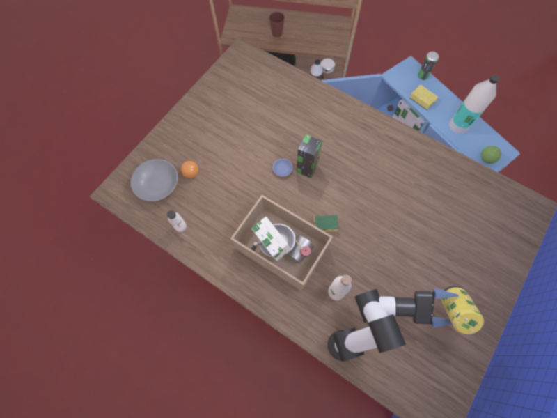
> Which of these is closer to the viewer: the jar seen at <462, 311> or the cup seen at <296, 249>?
the jar
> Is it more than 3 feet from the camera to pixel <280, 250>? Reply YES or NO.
YES
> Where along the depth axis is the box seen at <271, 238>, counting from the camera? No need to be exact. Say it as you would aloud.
four feet
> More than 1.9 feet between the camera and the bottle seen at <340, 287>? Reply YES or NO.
YES
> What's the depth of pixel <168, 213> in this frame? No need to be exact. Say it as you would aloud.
four feet
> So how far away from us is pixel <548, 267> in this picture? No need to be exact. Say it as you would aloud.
four feet
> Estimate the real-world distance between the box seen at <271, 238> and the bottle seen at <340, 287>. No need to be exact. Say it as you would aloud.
one foot
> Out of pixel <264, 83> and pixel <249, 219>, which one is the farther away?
pixel <264, 83>
